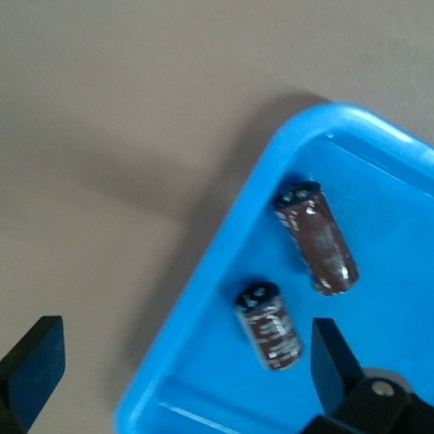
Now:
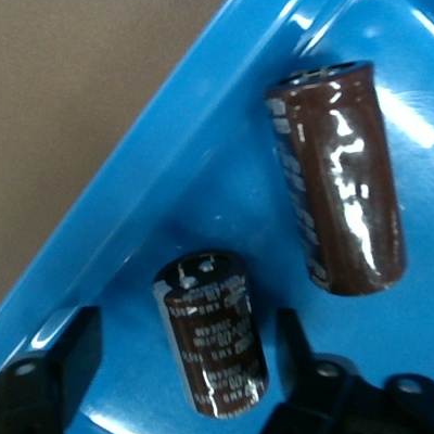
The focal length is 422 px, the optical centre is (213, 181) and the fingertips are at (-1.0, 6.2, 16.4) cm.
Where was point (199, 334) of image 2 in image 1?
[262, 328]
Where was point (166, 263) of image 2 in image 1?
[236, 295]
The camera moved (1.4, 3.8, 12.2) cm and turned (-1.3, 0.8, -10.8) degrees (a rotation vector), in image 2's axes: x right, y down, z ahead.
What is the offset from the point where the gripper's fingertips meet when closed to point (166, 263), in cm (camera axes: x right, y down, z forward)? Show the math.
In image 1: (236, 295)
Lens distortion: small
With the camera's turn undone = (236, 295) rotated by (1.3, -0.8, 10.8) degrees = (209, 287)
Parallax in x = 209 - 166 = 43 px
Pixels from centre = 209 - 213 = -4 px
Depth = (focal length * move right - pixels from centre * move ahead) / parallax = (422 * 1.4 - (-4) * 12.2) / 43 = (590.8 - (-48.8)) / 43 = 639.6 / 43 = 14.9 cm
Right of the camera = (x - centre x) * depth / focal length = (166 - 213) * 14.9 / 422 = -1.7 cm
Down from the camera = (y - centre y) * depth / focal length = (263 - 181) * 14.9 / 422 = 2.9 cm
Offset = (right, down, depth) - fingertips = (-1.7, 2.9, 14.9) - (-1.0, 6.2, 16.4) = (-0.7, -3.3, -1.5) cm
Would the fingertips close on that exact spot? no
